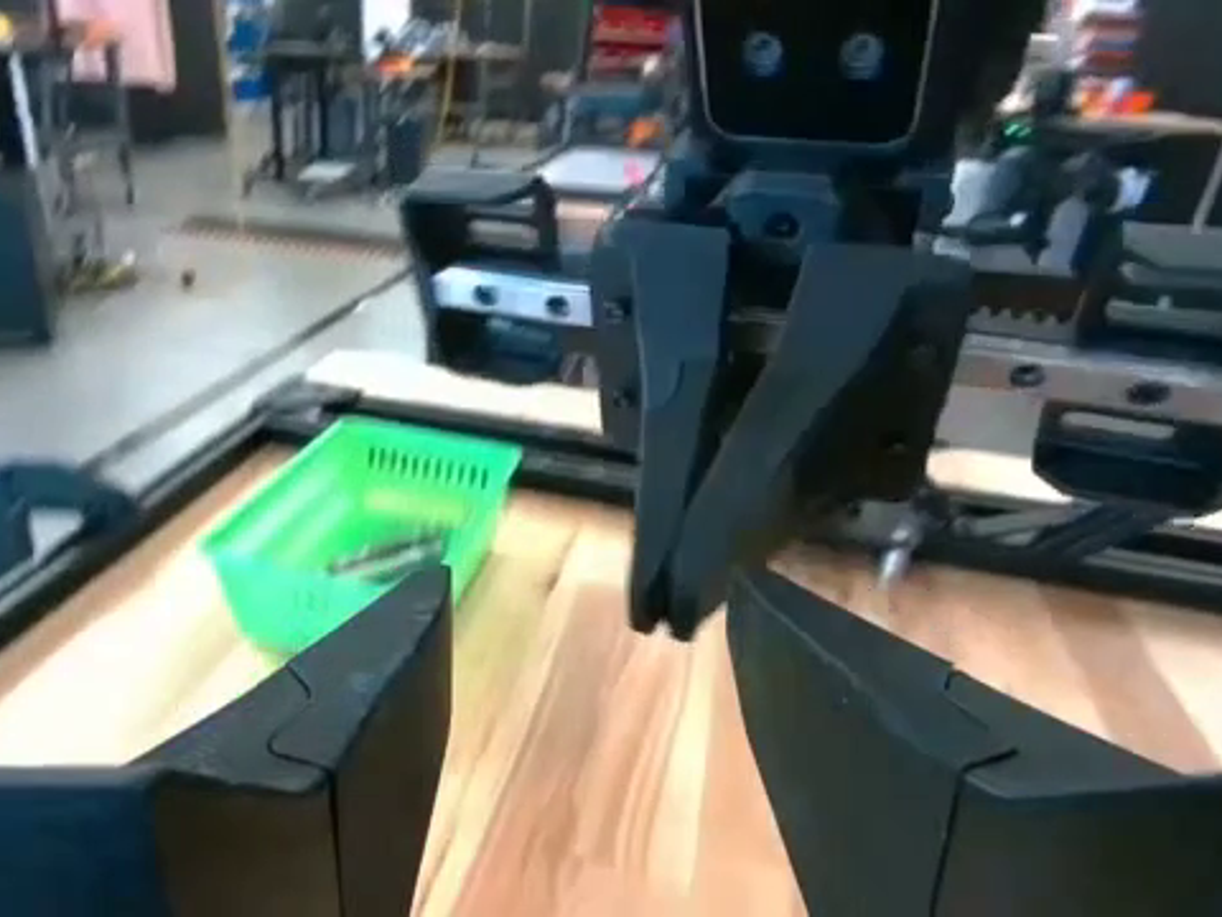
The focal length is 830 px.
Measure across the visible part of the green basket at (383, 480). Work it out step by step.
Actual size ≈ 16.1 cm
Opposite edges: (215, 569), (514, 472)
Apparent size = sqrt((514 - 215)^2 + (569 - 472)^2) = 314 px
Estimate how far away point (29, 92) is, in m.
3.446
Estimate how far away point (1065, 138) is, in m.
1.315
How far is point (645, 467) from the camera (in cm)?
14.3
